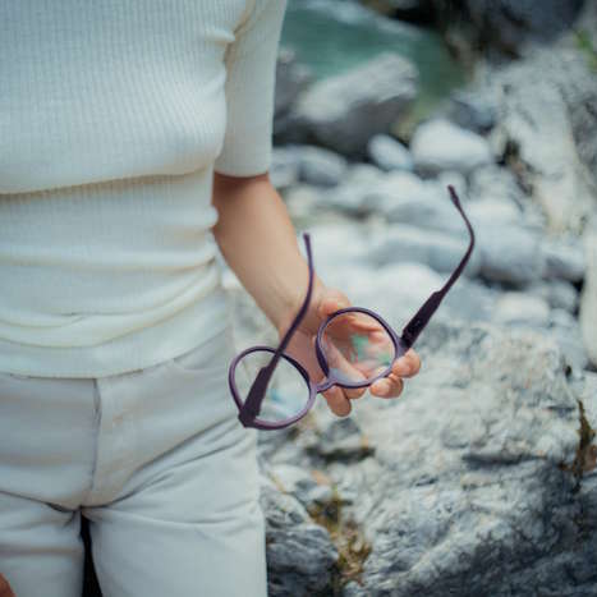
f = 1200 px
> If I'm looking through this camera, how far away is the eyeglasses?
78.7 cm
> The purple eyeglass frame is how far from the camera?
76.7 cm
